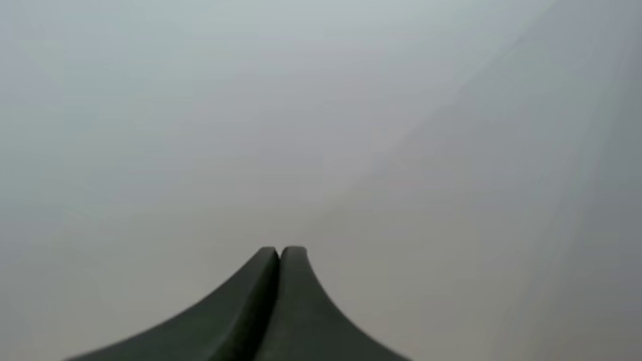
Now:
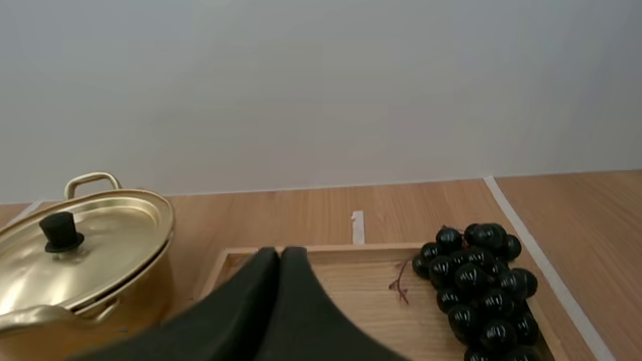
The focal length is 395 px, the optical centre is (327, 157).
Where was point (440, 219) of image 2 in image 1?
out of view
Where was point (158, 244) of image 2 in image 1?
out of view
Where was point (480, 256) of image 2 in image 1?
out of view
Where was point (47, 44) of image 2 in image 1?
[145, 290]
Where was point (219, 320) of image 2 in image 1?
on the gripper
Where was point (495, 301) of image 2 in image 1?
out of view
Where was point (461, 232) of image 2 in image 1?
out of view
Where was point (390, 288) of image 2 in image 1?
out of view
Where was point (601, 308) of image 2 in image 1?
out of view
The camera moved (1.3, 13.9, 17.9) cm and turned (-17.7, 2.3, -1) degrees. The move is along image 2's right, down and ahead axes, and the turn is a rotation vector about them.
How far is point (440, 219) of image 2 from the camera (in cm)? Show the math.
In image 1: out of view, so can't triangulate
Depth ≈ 42.6 cm
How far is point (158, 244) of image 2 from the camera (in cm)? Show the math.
In image 1: out of view, so can't triangulate
Depth ≈ 30.7 cm
